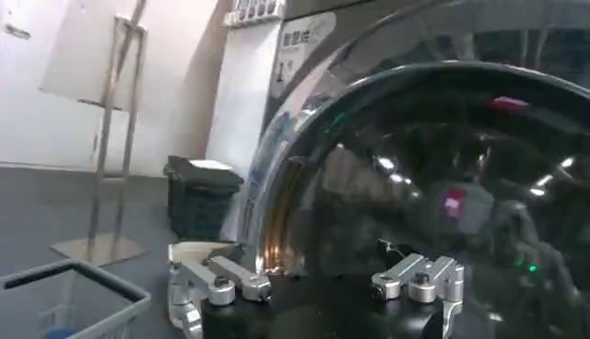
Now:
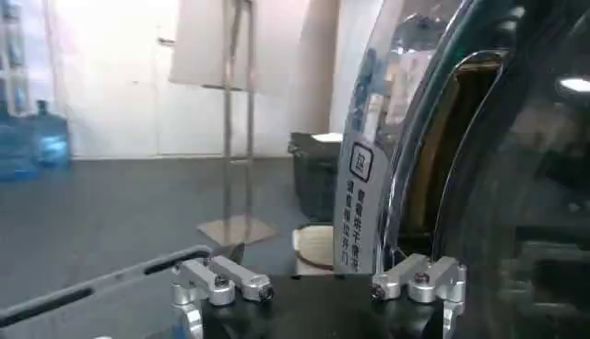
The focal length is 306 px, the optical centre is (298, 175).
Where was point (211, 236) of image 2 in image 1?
[68, 254]
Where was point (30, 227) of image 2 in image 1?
out of view
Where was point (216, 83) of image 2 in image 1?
[94, 99]
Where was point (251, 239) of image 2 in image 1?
[117, 258]
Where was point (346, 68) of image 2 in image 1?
[226, 103]
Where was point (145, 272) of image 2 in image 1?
[5, 285]
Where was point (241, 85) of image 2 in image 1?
[121, 105]
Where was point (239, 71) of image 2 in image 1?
[121, 92]
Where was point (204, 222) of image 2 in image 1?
[61, 240]
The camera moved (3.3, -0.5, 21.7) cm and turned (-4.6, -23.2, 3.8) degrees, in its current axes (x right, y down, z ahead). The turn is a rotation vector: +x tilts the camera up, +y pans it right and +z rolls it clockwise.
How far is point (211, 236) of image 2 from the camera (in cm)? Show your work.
Same point in image 1: (68, 254)
Lens distortion: small
Corrected for the turn = (68, 254) rotated by (4.6, 23.2, -3.8) degrees = (229, 225)
Disparity in x = 229 - 211 = 18 px
Pixels from centre = 229 - 298 = -69 px
Depth = (focal length * move right - pixels from centre * move ahead) / disparity = (306 * 3.3 - (-69) * 21.7) / 18 = (1009.8 - (-1497.3)) / 18 = 2507.1 / 18 = 139.3 cm
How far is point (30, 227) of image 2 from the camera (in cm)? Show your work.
Same point in image 1: out of view, so can't triangulate
Estimated depth: about 134.3 cm
